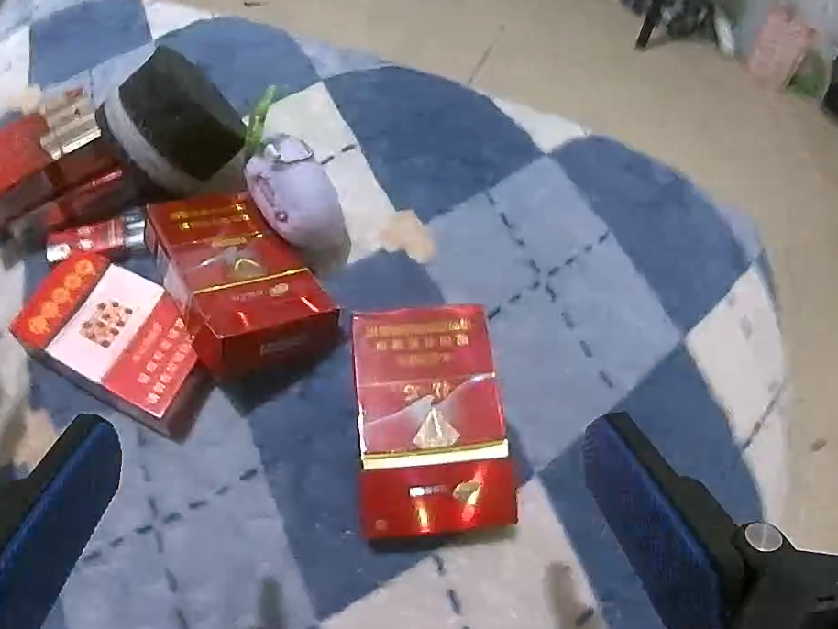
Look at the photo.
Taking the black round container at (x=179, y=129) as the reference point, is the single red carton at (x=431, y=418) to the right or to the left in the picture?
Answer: right
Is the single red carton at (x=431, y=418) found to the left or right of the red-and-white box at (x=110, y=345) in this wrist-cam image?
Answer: right
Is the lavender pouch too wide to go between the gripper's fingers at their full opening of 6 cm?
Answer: Nope.
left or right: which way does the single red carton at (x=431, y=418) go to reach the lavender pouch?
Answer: left
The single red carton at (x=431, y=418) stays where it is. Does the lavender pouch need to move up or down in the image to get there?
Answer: down
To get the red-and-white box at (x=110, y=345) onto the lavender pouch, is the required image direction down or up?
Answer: up
